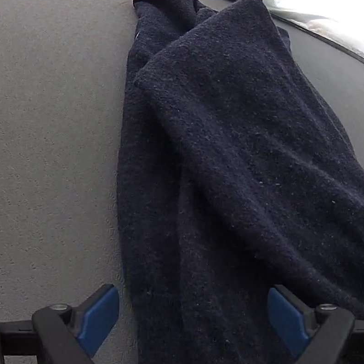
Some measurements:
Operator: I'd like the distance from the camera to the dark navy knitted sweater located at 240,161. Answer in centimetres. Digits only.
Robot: 21.0
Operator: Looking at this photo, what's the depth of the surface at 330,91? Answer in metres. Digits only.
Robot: 0.473
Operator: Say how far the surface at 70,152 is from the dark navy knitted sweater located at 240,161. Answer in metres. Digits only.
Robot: 0.122
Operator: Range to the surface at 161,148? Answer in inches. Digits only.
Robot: 9.2
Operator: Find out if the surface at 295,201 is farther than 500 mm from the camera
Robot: No.
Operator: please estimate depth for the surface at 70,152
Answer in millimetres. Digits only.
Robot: 243
